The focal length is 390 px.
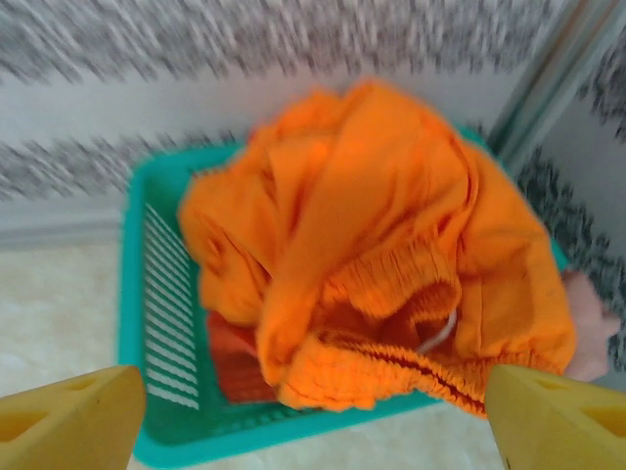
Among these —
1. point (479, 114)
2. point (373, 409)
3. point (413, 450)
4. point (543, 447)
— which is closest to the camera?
point (543, 447)

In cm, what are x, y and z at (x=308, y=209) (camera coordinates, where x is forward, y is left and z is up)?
(26.6, 0.3, 2.1)

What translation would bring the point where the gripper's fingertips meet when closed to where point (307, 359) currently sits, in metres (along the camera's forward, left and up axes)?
(0.134, 0.004, -0.036)

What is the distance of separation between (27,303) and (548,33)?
0.556 metres

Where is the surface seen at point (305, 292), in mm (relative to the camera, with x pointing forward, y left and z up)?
(269, 5, -37)

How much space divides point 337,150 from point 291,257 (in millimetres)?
82

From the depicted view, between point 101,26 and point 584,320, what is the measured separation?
1.284ft

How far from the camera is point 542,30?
344 mm

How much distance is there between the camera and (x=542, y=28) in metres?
0.342

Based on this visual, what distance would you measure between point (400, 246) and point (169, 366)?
0.637ft

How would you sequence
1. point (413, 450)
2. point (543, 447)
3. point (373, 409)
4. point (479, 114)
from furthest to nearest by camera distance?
point (479, 114) → point (413, 450) → point (373, 409) → point (543, 447)

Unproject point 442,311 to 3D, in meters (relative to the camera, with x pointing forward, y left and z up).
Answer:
(0.254, -0.086, -0.048)

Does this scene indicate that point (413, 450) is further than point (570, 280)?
Yes

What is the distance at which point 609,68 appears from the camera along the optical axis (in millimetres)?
323

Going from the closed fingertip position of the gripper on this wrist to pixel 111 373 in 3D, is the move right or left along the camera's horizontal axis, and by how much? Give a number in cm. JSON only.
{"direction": "left", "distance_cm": 4.5}

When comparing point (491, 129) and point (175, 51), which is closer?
point (175, 51)

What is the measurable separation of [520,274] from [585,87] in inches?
8.80

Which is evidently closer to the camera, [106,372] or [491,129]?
[106,372]

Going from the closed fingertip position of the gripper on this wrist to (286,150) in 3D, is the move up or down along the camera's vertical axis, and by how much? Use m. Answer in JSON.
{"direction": "up", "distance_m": 0.101}

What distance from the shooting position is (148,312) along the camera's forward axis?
28.4 cm

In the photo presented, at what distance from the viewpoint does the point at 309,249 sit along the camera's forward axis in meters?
0.266

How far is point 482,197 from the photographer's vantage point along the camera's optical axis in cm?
27.8

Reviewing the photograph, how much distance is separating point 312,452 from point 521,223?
246 mm

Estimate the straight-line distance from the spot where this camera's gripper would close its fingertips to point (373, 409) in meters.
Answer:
0.172

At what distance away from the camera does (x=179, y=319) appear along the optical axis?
335mm

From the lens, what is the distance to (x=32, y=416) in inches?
2.75

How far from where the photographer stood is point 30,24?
27.4 centimetres
